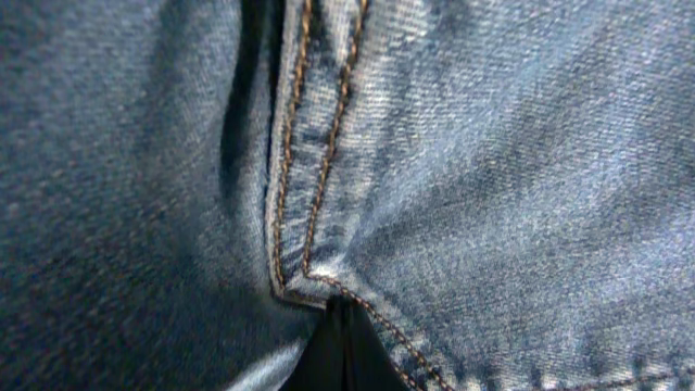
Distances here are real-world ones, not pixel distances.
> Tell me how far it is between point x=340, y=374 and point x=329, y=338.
1 centimeter.
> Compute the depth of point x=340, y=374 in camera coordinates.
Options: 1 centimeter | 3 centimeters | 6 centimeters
6 centimeters
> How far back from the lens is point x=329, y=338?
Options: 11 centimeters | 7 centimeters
7 centimeters
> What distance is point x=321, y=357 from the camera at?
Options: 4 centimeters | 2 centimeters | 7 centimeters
7 centimeters
